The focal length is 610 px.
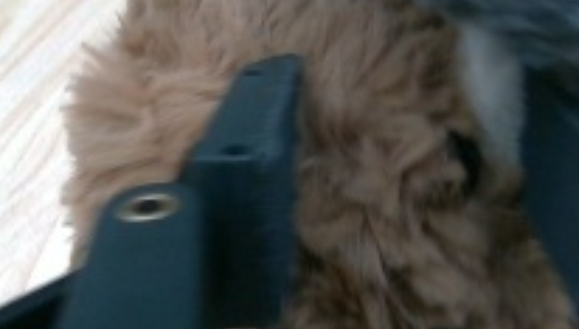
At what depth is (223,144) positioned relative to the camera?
0.085 meters

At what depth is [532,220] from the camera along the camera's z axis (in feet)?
0.325

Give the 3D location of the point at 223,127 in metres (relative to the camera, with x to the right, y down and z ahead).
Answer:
(-0.009, -0.005, 0.090)

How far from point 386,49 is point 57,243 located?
14.8 centimetres

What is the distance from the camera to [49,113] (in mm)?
249

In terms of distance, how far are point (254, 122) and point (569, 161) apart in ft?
0.152

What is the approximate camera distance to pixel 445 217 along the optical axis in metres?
0.107

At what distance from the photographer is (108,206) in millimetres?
79

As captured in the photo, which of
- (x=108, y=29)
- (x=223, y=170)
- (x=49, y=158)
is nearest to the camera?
(x=223, y=170)

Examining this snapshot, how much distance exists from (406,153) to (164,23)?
6.1 cm

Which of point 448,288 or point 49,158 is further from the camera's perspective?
point 49,158

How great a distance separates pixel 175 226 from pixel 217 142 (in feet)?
0.055

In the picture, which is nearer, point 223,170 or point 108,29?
point 223,170

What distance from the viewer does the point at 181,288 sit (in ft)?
0.209

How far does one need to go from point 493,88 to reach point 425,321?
0.042 meters

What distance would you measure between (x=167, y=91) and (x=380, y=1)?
4.6 cm

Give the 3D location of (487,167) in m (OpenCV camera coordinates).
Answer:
(0.037, 0.001, 0.110)

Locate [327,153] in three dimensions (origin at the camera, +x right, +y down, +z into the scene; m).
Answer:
(0.007, -0.002, 0.111)

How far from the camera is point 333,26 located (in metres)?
0.122

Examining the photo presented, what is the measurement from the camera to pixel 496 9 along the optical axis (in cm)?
9.3

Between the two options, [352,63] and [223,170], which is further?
[352,63]

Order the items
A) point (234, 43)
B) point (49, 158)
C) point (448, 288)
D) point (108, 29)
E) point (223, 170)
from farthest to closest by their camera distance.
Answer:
point (108, 29) → point (49, 158) → point (234, 43) → point (448, 288) → point (223, 170)

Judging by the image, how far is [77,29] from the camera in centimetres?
27.1
